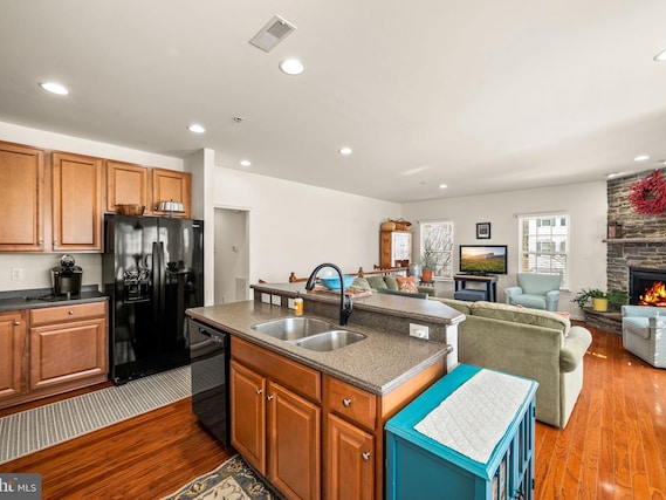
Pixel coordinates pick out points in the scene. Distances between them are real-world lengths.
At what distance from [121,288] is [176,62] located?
7.50 feet

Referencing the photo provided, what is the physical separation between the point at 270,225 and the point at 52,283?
2.86 meters

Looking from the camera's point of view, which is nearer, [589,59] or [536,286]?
[589,59]

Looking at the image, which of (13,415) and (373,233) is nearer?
(13,415)

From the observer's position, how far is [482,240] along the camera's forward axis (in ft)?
22.6

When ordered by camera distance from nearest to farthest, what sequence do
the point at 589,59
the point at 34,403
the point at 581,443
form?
the point at 589,59, the point at 581,443, the point at 34,403

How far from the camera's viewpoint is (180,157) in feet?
13.2

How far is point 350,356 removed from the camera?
151 cm

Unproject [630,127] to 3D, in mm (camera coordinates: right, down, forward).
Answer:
(2918, -1204, 2984)

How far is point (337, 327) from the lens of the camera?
208 cm

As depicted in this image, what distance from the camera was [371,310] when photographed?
2.02 m

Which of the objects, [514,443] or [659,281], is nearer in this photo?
[514,443]

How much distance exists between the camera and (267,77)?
2160 mm

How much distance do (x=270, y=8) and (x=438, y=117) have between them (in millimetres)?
1802

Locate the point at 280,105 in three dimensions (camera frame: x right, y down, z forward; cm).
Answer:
(-44, -122, 259)

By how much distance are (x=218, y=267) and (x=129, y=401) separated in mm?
3157

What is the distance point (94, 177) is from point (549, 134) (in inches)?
189

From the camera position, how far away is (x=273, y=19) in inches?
63.3

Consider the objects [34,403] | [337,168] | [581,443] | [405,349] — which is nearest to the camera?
[405,349]

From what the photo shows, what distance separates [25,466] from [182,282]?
1848 millimetres

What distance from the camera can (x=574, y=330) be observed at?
2.88 meters

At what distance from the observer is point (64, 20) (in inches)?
64.1

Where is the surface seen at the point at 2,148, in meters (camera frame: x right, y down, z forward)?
(-2.99, -0.92, 2.80)
